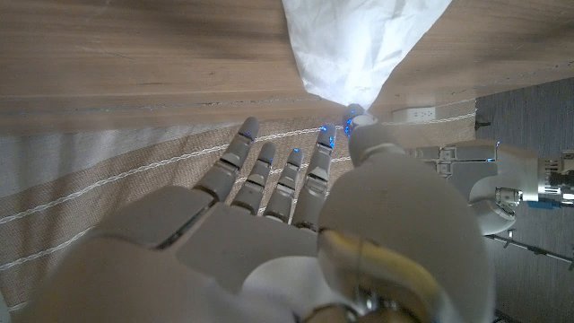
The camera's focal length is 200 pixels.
hey which is further back, the point at (248, 101) or the point at (200, 149)
Options: the point at (248, 101) | the point at (200, 149)
the point at (200, 149)

How far would I have to move to get from the point at (182, 171) to the point at (200, 149) in a straight line?
Options: 8.2 centimetres | 5.4 centimetres
8.2 centimetres

What's the depth of the point at (182, 171) in this frame?
Options: 60.9 centimetres | 127.3 centimetres | 29.1 centimetres
60.9 centimetres

how far away is the point at (240, 79) from the camera in this shot
Options: 25.8 centimetres | 13.0 centimetres
25.8 centimetres

What's the extra depth of the point at (204, 133) beyond the point at (456, 149)?
Options: 31.2 centimetres | 21.5 centimetres
31.2 centimetres

How far into the scene is the point at (203, 107), counting from the camera?
Options: 107.5 centimetres | 64.7 centimetres | 38.9 centimetres
38.9 centimetres

what's the real distance the point at (456, 149) to the point at (248, 101)
Options: 14.4 centimetres | 22.5 centimetres | 35.2 centimetres
35.2 centimetres

